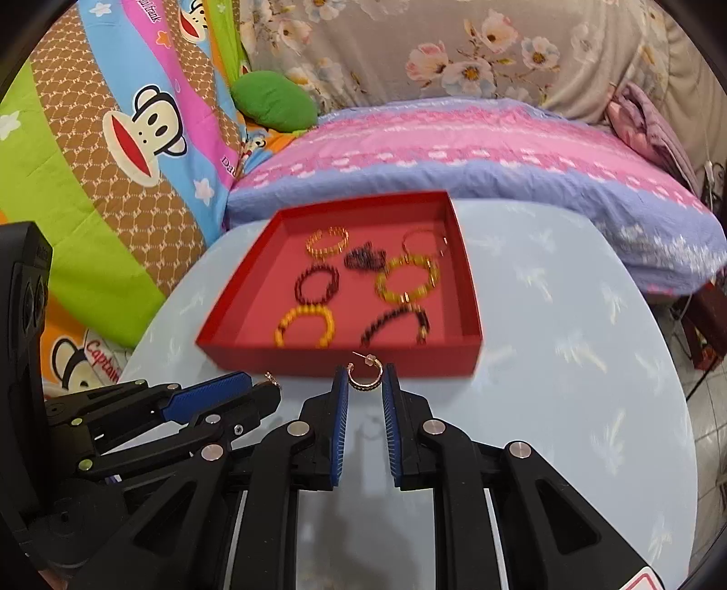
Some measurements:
**Question:** what's the real distance the surface at (547, 140) to the surface at (254, 461)
Answer in inches.
**Answer:** 32.5

**Question:** what's the real distance the surface at (219, 258) to the surface at (346, 76)
Answer in inches.
**Answer:** 39.1

**Question:** what's the real distance the surface at (303, 318) to the surface at (375, 512)
Answer in inches.
**Answer:** 7.8

**Question:** the depth at the surface at (547, 140)? Answer in inches.
**Answer:** 20.6

**Question:** what depth is the surface at (322, 351) at
Answer in inches.
**Answer:** 7.8

**Question:** Need depth of the surface at (219, 258) from the camera. Answer in inches.
**Answer:** 16.9

**Question:** What's the z-distance of the surface at (375, 512) from the camera? Answer in inches.
**Answer:** 6.0

